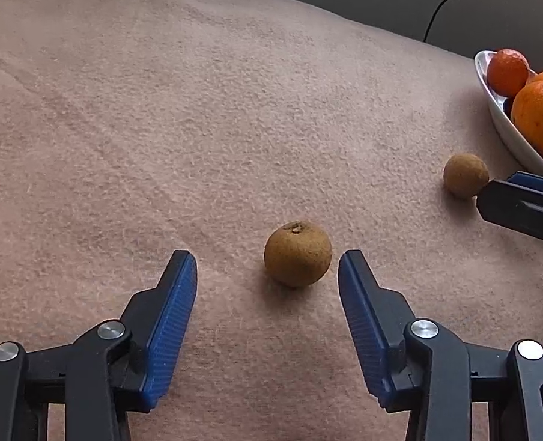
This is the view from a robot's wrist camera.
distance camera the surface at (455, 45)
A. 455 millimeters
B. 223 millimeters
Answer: A
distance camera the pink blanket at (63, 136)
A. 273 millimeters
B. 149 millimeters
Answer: B
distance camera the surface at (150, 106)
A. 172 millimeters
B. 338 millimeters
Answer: A
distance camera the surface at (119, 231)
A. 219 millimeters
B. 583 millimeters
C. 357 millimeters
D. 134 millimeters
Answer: D
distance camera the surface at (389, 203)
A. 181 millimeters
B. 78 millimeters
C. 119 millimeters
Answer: A
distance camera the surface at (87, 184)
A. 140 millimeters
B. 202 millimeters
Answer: A
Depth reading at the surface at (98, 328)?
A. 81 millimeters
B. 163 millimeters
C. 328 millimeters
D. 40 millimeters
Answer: A
